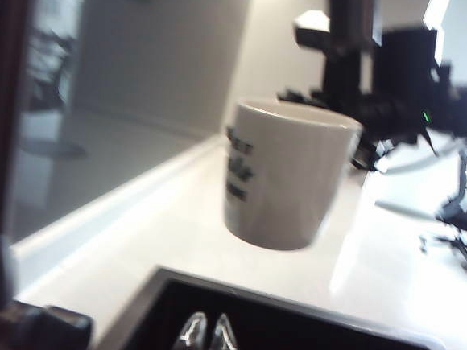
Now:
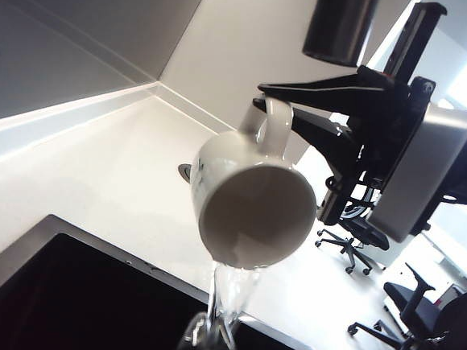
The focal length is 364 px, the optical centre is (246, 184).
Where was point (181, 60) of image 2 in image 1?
[231, 111]
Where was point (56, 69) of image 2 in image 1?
[133, 149]
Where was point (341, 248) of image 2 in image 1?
[451, 247]
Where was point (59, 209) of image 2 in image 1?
[165, 263]
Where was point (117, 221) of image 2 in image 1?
[215, 262]
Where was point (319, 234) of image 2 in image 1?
[422, 240]
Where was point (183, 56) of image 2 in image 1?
[232, 106]
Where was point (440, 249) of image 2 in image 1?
out of view
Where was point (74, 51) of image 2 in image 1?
[143, 130]
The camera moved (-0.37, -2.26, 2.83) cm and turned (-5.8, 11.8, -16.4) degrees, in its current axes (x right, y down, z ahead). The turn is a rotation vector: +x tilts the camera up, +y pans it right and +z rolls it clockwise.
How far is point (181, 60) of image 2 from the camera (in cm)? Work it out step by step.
In image 1: (231, 111)
Lens distortion: small
With the camera's turn undone = (231, 111) rotated by (5.8, -11.8, 16.4) degrees = (182, 57)
Parallax in y = 57 - 60 = -3 px, too small to triangulate
Estimated depth ≈ 130.7 cm
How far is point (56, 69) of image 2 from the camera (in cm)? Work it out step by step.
In image 1: (133, 149)
Lens distortion: small
With the camera's turn undone = (133, 149) rotated by (5.8, -11.8, 16.4) degrees = (64, 61)
Parallax in x = 64 - 56 = 8 px, too small to triangulate
Estimated depth ≈ 58.1 cm
